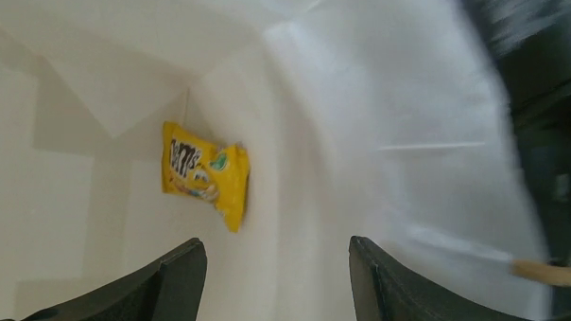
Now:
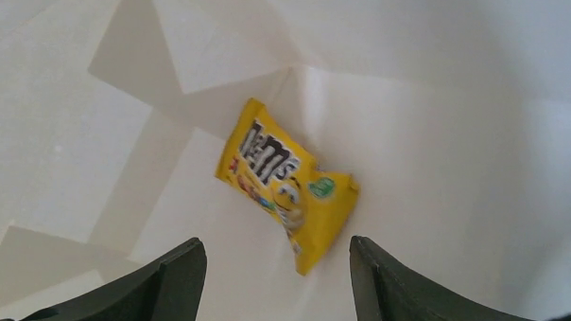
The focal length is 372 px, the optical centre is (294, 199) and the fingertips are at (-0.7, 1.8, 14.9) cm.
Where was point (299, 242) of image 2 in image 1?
[221, 208]
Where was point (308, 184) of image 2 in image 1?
[209, 163]
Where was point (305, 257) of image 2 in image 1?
[230, 216]
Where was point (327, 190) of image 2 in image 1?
[223, 162]
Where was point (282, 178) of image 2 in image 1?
[193, 167]
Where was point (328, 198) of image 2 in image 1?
[226, 167]
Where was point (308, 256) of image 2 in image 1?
[231, 215]
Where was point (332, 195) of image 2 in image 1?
[227, 164]
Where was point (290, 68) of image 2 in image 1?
[188, 87]
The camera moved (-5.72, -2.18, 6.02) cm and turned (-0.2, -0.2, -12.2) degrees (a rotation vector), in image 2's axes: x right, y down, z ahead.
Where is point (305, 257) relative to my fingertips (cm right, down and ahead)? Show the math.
In image 1: (230, 216)
Lens distortion: small
Without the rotation = (230, 216) rotated by (0.2, 0.2, 12.2) degrees = (229, 201)
Parallax in x = 229 − 305 = -76 px
Pixels from centre = 229 − 294 = -65 px
Depth = (focal length × move right − pixels from centre × move ahead) ÷ parallax = (372 × (-5.72) − (-65) × 6.02) ÷ (-76) = (-2127.84 − (-391.3)) ÷ (-76) = -1736.54 ÷ (-76) = 22.8 cm
Right of the camera = (x − centre x) × depth ÷ focal length = (305 − 294) × 22.8 ÷ 372 = 0.7 cm
Down from the camera = (y − centre y) × depth ÷ focal length = (257 − 199) × 22.8 ÷ 372 = 3.6 cm
Offset = (right, down, depth) − fingertips = (0.7, 3.6, 22.8) − (-0.7, 1.8, 14.9) = (1.4, 1.8, 7.9) cm
Between the fingers? no
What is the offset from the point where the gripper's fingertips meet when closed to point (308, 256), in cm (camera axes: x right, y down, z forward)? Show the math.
In image 1: (231, 215)
Lens distortion: small
Without the rotation = (231, 215) rotated by (0.2, 0.2, 12.2) degrees = (231, 200)
Parallax in x = 231 − 308 = -77 px
Pixels from centre = 231 − 294 = -63 px
Depth = (focal length × move right − pixels from centre × move ahead) ÷ parallax = (372 × (-5.72) − (-63) × 6.02) ÷ (-77) = (-2127.84 − (-379.26)) ÷ (-77) = -1748.58 ÷ (-77) = 22.7 cm
Right of the camera = (x − centre x) × depth ÷ focal length = (308 − 294) × 22.7 ÷ 372 = 0.9 cm
Down from the camera = (y − centre y) × depth ÷ focal length = (256 − 199) × 22.7 ÷ 372 = 3.5 cm
Offset = (right, down, depth) − fingertips = (0.9, 3.5, 22.7) − (-0.7, 1.8, 14.9) = (1.6, 1.7, 7.8) cm
Between the fingers? no
